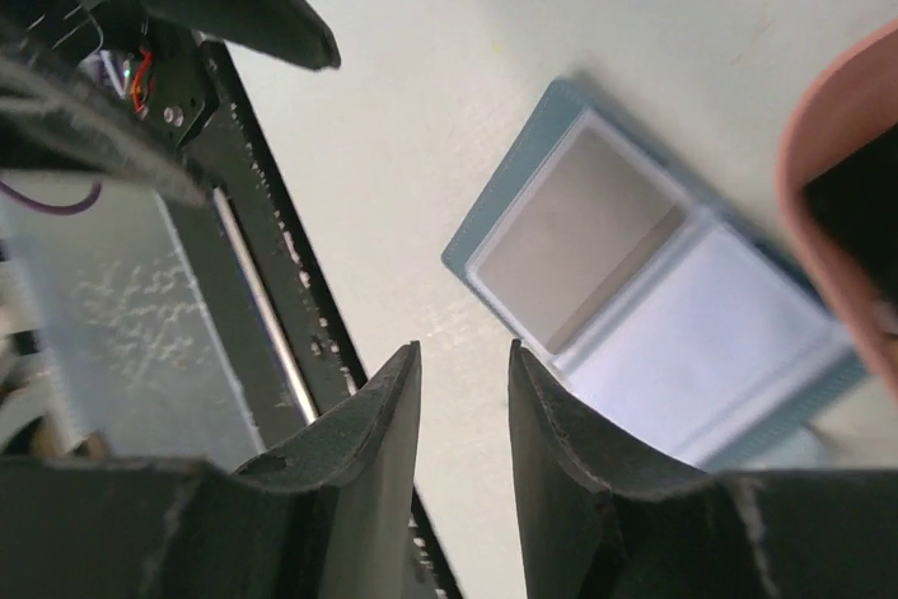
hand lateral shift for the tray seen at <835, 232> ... right 12.1 centimeters
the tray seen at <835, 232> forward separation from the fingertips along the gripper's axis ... 4.6 centimeters
